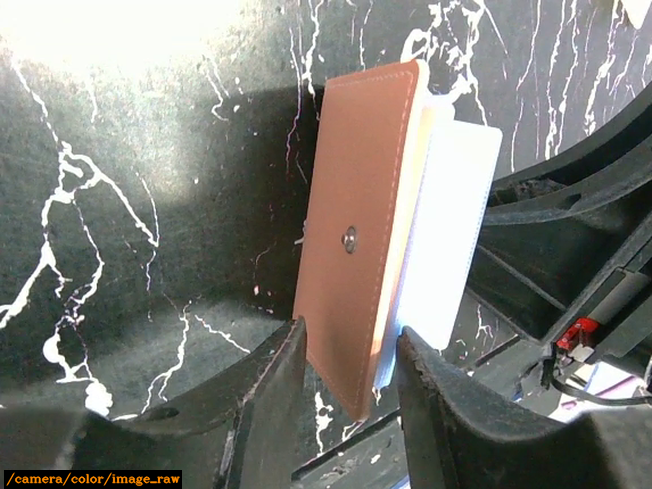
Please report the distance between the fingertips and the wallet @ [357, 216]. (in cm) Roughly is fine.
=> 4 cm.
